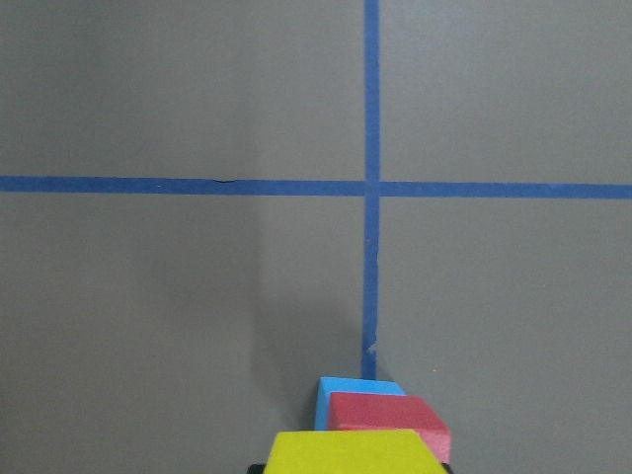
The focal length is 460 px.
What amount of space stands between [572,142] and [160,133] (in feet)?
0.87

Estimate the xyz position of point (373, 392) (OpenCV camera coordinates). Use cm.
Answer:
(3.4, 9.1, 27.2)

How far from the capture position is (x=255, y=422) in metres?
0.28

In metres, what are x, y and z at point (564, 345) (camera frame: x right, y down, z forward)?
(0.162, 0.069, 0.299)

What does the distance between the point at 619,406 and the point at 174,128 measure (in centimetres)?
33.9

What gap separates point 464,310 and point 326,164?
0.13 meters

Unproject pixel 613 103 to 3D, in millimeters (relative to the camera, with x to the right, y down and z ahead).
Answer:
(199, -91, 305)

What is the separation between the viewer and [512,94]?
0.30 metres

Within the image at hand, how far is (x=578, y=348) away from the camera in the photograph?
0.984ft

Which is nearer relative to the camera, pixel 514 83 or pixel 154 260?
pixel 154 260

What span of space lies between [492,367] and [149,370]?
0.705 ft

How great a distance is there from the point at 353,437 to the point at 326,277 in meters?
0.14

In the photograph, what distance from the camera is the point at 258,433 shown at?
282 millimetres

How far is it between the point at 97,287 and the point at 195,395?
0.09 metres

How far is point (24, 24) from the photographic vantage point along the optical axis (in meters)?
0.27

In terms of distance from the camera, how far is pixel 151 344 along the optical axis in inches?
10.93

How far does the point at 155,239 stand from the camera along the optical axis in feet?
0.91

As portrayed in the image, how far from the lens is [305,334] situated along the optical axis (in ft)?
0.94

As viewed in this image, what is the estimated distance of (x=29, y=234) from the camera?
27.2 cm

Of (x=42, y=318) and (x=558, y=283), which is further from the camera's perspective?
(x=558, y=283)

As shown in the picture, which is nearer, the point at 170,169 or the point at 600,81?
the point at 170,169
